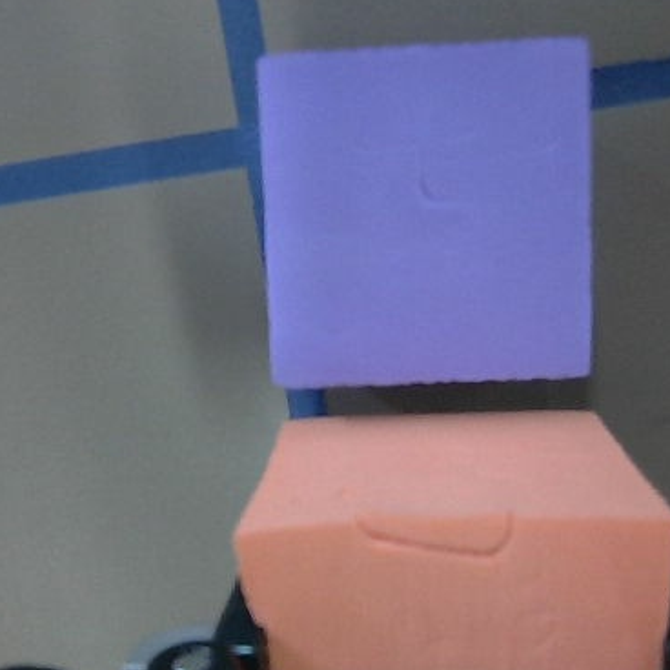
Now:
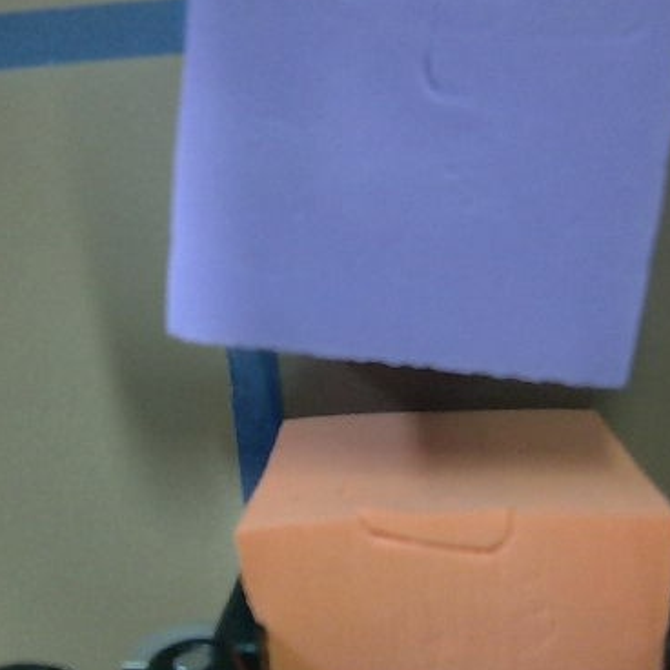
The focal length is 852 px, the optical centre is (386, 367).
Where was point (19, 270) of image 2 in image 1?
[125, 335]
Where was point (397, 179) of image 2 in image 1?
[407, 260]
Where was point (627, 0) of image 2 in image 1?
[546, 137]
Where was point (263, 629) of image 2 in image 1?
on the gripper
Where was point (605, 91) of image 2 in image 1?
[537, 195]
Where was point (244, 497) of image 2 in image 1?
hidden
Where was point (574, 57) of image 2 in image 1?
[515, 174]
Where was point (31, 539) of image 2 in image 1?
[142, 541]
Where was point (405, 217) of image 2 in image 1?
[414, 284]
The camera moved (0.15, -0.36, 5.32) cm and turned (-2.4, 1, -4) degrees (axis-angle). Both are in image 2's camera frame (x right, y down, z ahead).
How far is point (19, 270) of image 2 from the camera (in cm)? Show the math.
Same point in image 1: (125, 335)
Lens distortion: small
Corrected for the turn = (125, 335) rotated by (2.4, -1, 4) degrees = (112, 280)
Parallax in x = 112 - 19 = 93 px
Pixels from centre = 112 - 386 = -274 px
Depth = (focal length * move right - pixels from centre * move ahead) / parallax = (852 * 0.15 - (-274) * 5.32) / 93 = (127.8 - (-1457.68)) / 93 = 1585.48 / 93 = 17.0 cm
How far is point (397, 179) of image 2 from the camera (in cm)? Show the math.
Same point in image 1: (407, 260)
Lens distortion: small
Corrected for the turn = (407, 260) rotated by (2.4, -1, 4) degrees = (401, 225)
Parallax in y = 225 - 179 = 46 px
Pixels from centre = 225 - 367 = -142 px
Depth = (focal length * move down - pixels from centre * move ahead) / parallax = (852 * (-0.36) - (-142) * 5.32) / 46 = (-306.72 - (-755.44)) / 46 = 448.72 / 46 = 9.8 cm
